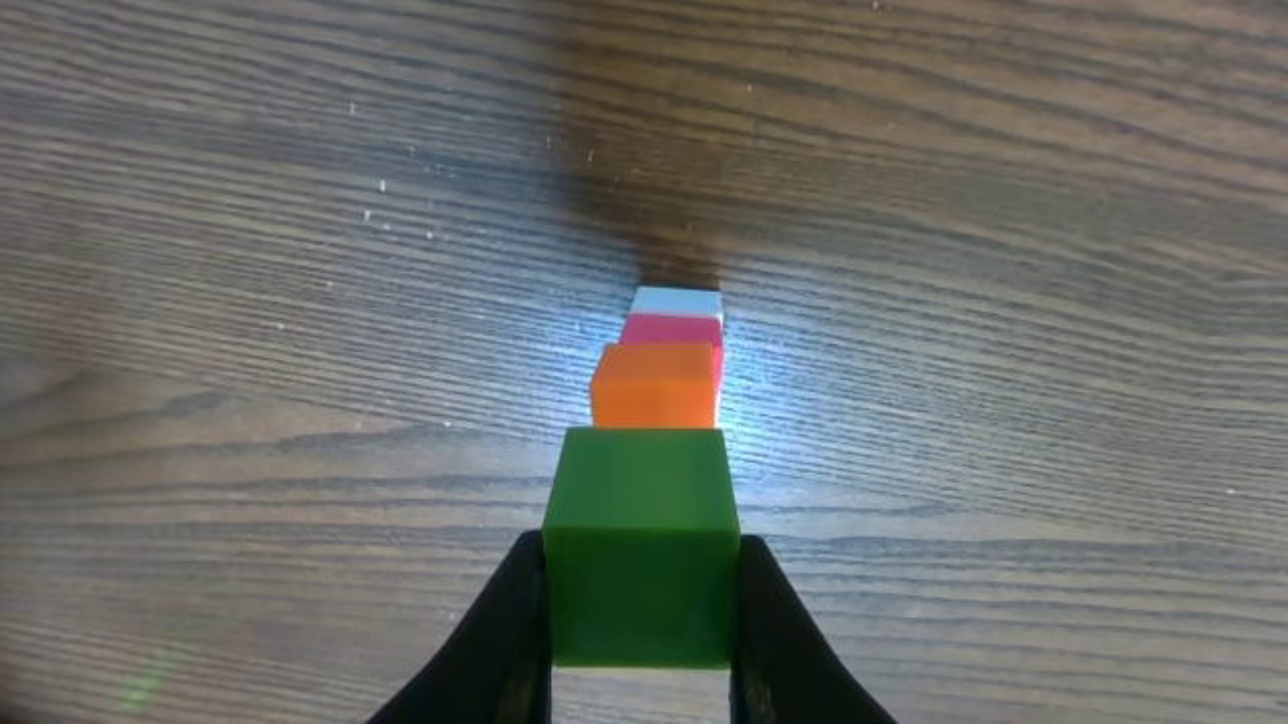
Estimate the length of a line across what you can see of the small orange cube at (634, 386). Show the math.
Real size ~ 2.7 cm
Opposite edges: (590, 386), (717, 386)
Size in pixels = 717 - 590 = 127 px
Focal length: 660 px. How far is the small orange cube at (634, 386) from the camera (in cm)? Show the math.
Depth = focal length * real size / size in pixels = 660 * 2.7 / 127 = 14.0 cm
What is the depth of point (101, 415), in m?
0.24
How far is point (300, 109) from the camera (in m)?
0.20
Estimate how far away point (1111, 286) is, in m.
0.20
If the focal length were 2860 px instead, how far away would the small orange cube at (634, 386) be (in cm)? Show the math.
Depth = focal length * real size / size in pixels = 2860 * 2.7 / 127 = 60.8 cm
